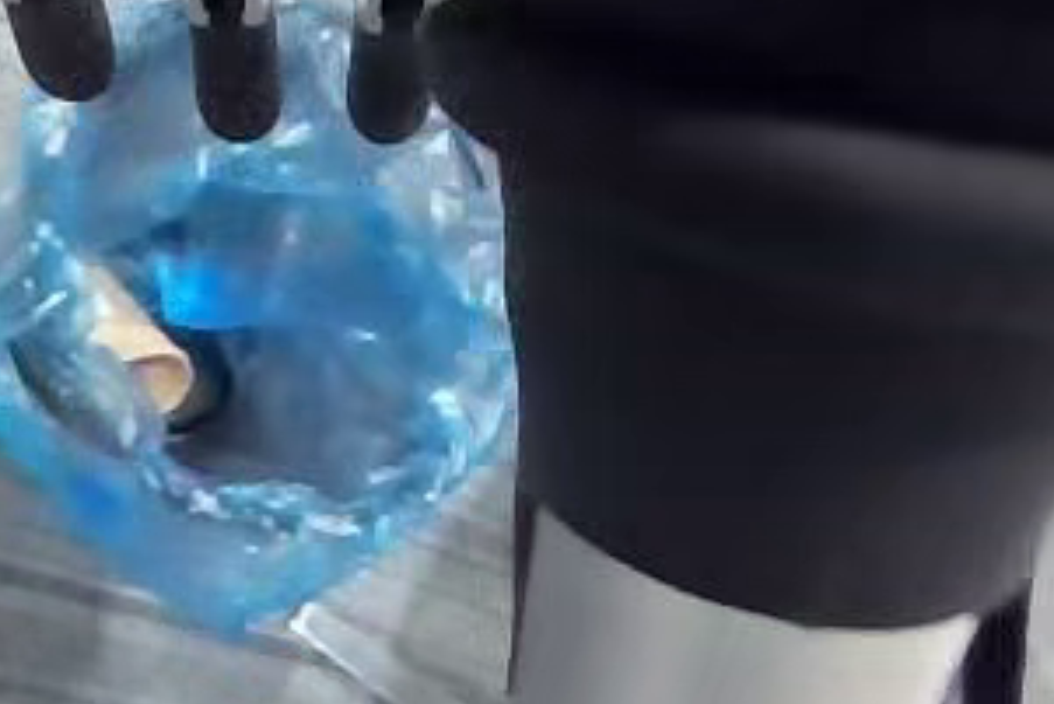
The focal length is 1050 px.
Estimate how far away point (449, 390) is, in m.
0.459
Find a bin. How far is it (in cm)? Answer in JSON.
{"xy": [232, 337], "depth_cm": 58.1}
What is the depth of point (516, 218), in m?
0.071
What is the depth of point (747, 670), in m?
0.070
